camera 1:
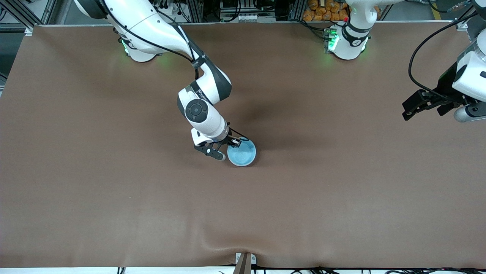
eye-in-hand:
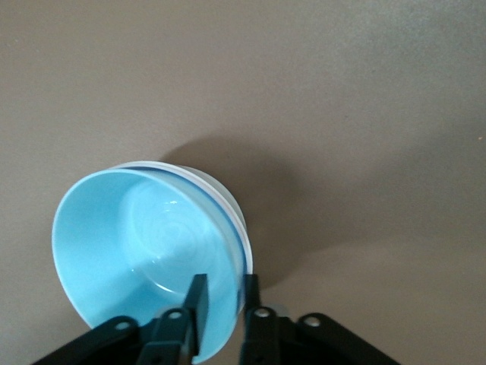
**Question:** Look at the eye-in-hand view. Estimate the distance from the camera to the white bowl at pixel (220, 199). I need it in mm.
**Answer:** 168 millimetres

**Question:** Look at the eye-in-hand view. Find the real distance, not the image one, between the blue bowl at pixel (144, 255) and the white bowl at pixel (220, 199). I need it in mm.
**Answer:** 83 millimetres

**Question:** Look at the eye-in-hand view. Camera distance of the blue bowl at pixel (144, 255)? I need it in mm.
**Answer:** 210 millimetres

